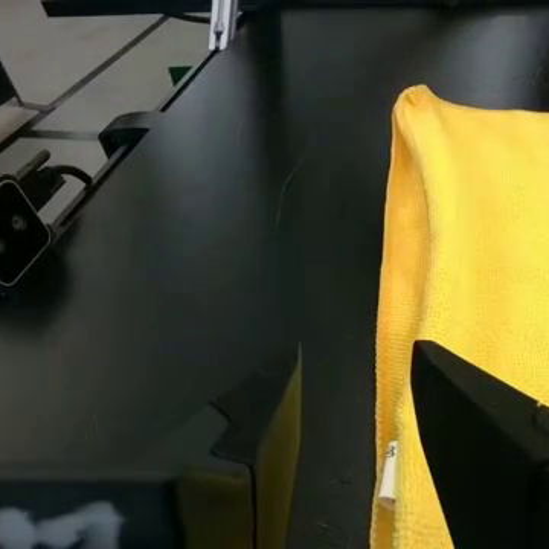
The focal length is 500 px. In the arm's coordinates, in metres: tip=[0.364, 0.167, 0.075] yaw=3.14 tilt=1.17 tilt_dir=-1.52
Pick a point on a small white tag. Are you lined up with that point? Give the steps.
Small white tag: pixel (388, 481)
Spot straight below the gripper: (369, 507)
Error right in the image ≈ 0.007 m
Error up in the image ≈ 0.007 m
Image right, in the arm's axes = (cos(yaw), sin(yaw)) = (cos(3.14), sin(3.14)) = (-1.000, 0.002)
Image up, in the arm's axes = (-sin(yaw), cos(yaw)) = (-0.002, -1.000)
Move = error right * image right + error up * image up = 0.007 * (-1.000, 0.002) + 0.007 * (-0.002, -1.000) = (-0.007, -0.007) m
Target = tip + move = (0.364, 0.167) + (-0.007, -0.007) = (0.357, 0.160) m
Distance to move = sqrt((-0.007)^2 + (-0.007)^2) = 0.010 m
Lined up (within 0.02 m)? 0.010 < 0.02, so yes
